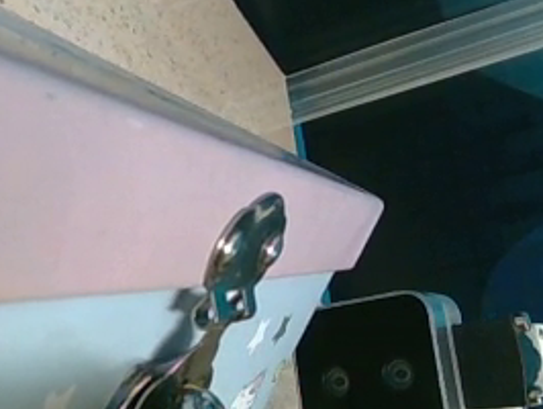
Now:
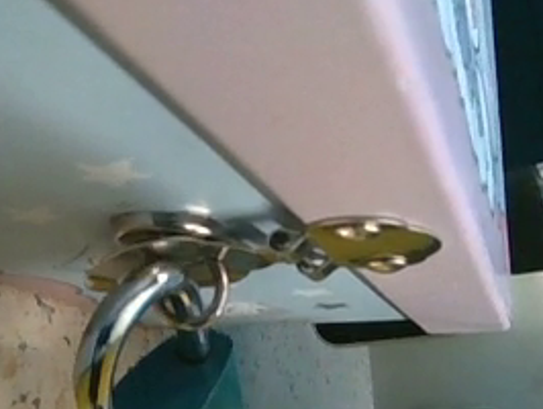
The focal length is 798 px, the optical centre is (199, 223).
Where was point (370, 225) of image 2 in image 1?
moved
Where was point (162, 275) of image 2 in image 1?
moved
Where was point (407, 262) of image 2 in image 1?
moved
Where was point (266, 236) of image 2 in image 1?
moved
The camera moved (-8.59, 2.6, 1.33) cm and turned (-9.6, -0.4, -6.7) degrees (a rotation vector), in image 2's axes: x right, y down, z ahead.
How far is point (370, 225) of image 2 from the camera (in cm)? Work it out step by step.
Same point in image 1: it moved, so can't triangulate
Depth ≈ 8.3 cm
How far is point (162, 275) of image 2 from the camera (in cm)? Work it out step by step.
Same point in image 1: it moved, so can't triangulate
Depth ≈ 8.8 cm
